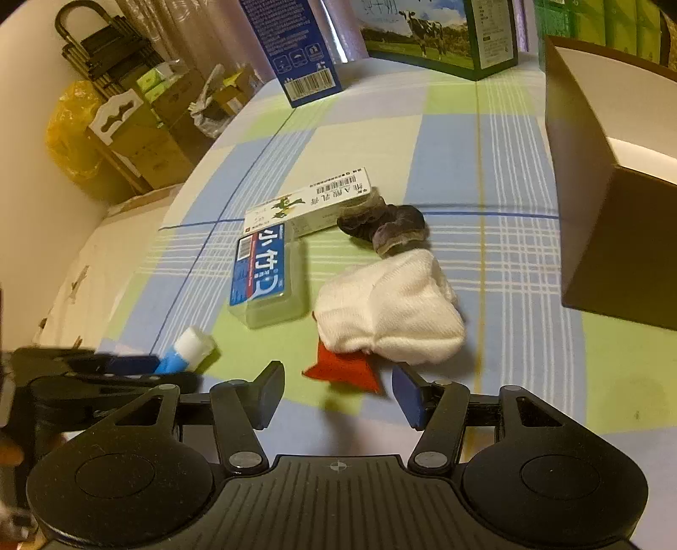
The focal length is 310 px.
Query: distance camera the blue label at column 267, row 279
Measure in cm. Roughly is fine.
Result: Its depth is about 23 centimetres.
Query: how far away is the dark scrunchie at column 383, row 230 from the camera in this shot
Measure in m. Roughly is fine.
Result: About 0.22 metres from the camera.
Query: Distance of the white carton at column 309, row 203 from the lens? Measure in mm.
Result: About 271 millimetres.
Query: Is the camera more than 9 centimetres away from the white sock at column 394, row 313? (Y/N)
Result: Y.
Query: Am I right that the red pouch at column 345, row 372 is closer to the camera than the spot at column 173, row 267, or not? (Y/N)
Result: Y.
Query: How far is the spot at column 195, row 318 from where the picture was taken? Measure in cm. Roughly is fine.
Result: It's 28 centimetres away.
